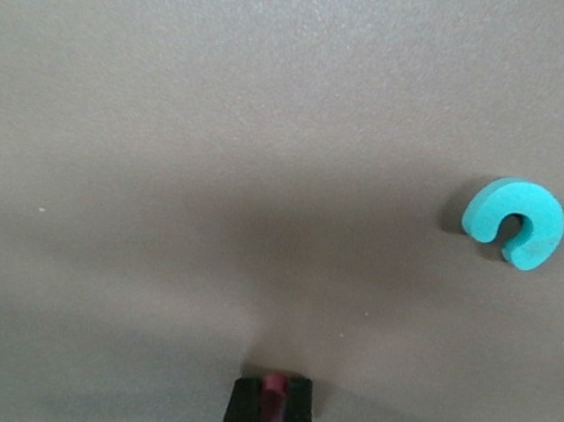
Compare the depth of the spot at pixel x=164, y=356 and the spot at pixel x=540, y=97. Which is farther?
The spot at pixel x=164, y=356 lies farther out.
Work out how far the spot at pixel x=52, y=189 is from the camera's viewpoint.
Looks like 14.6 cm.
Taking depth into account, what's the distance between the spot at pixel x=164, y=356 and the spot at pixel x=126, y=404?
About 2.1 cm.
